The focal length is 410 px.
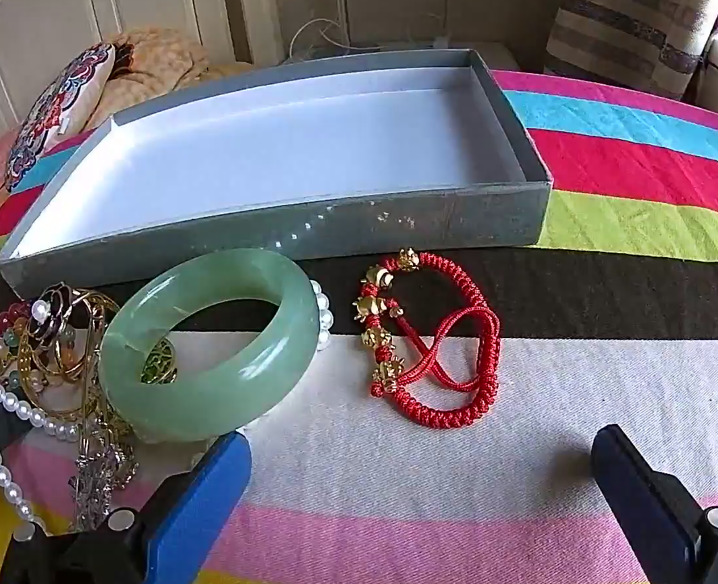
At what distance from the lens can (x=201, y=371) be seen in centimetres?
13.9

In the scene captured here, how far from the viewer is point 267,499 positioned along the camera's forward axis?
0.11m

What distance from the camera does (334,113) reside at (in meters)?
0.25

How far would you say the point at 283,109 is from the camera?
0.27 meters

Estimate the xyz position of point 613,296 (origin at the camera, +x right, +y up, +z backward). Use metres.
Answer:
(0.097, 0.000, -0.135)

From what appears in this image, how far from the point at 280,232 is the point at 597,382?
0.12 metres

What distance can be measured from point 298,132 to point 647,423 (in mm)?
234

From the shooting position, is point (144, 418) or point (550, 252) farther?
point (550, 252)

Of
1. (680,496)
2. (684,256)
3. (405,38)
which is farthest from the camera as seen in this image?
(405,38)

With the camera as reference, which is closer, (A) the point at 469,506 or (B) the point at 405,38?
(A) the point at 469,506

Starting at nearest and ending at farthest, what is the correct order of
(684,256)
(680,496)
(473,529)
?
(680,496) → (473,529) → (684,256)

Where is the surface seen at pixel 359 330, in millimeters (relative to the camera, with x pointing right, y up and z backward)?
(0, -13, -141)

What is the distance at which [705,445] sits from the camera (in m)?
0.09

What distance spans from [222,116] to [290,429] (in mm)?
246

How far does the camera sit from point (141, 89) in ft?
2.35

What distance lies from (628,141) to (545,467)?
0.730ft

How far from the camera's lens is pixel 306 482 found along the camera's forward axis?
109 mm

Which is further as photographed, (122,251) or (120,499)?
(122,251)

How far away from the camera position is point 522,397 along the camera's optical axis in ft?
0.38

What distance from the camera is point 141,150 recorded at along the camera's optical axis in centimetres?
26.8

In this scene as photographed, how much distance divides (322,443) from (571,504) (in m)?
0.08

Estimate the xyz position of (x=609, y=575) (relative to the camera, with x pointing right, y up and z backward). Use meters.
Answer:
(0.066, -0.078, -0.075)

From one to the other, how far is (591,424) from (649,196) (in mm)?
142
